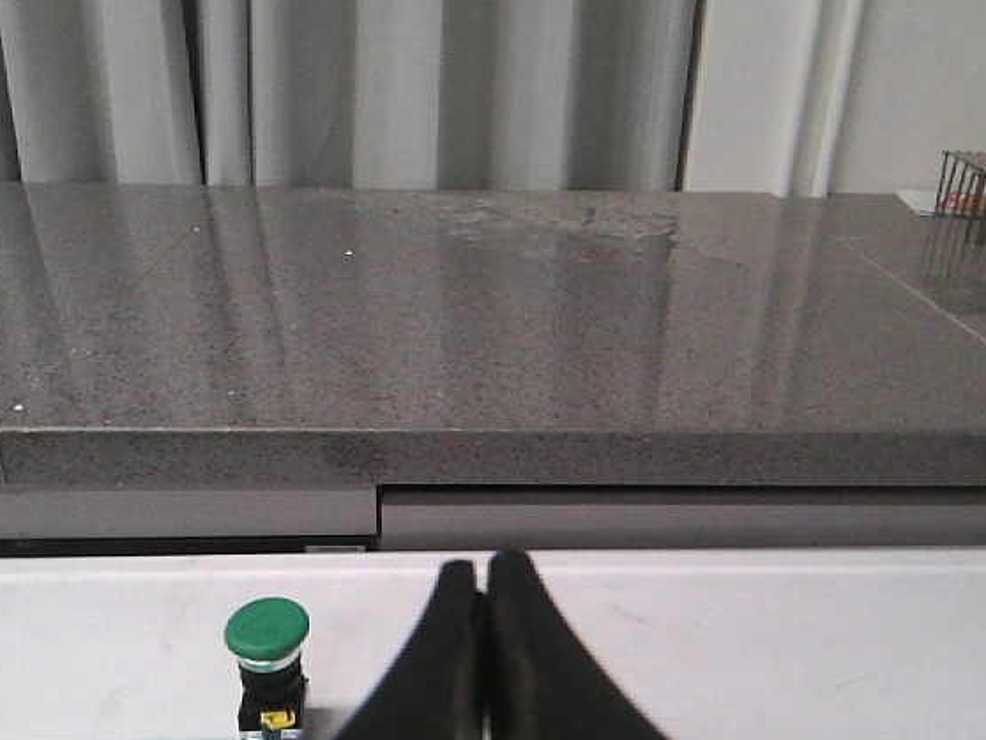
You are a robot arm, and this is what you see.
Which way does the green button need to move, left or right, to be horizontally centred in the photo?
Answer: right
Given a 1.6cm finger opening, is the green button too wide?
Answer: yes
